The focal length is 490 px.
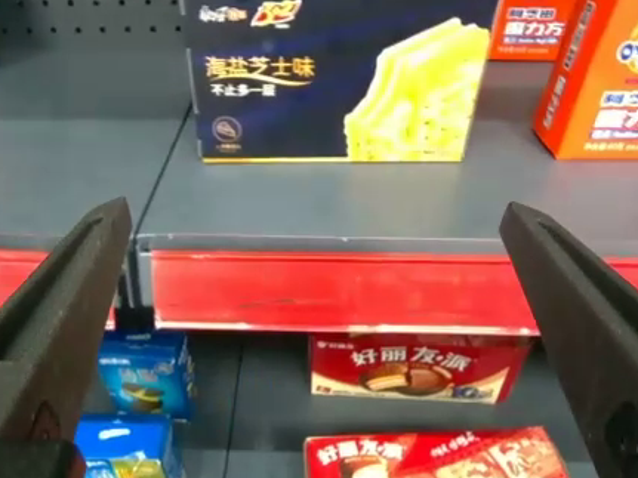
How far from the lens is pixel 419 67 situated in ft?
0.94

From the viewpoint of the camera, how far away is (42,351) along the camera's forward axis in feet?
0.24

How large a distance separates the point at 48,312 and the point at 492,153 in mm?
312

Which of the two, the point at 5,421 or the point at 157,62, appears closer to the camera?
the point at 5,421

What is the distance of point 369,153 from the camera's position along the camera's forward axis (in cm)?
32.3

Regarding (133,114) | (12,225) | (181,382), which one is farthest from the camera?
(181,382)

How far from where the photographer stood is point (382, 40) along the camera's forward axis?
279mm

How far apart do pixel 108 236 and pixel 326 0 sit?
21.4 centimetres

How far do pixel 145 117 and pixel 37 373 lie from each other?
0.33 m

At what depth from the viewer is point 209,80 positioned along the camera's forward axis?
289 mm

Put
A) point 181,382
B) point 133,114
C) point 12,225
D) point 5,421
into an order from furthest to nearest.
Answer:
1. point 181,382
2. point 133,114
3. point 12,225
4. point 5,421

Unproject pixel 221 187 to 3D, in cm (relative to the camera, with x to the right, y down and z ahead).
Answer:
(-6.1, -3.2, 29.7)

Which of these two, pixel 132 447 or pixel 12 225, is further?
pixel 132 447

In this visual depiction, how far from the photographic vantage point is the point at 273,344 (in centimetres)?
73.1

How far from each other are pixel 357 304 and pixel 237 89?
14.9 cm

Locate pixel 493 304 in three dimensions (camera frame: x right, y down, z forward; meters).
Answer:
(0.093, 0.035, 0.265)

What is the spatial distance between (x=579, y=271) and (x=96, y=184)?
276mm

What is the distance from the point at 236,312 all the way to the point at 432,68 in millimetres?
182

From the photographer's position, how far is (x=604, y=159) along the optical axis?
1.083 ft

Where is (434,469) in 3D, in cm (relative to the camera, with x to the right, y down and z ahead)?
(11.4, 23.0, 49.4)

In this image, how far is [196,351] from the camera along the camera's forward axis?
2.339 feet

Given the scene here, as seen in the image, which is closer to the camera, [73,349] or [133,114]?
[73,349]

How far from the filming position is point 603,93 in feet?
0.99
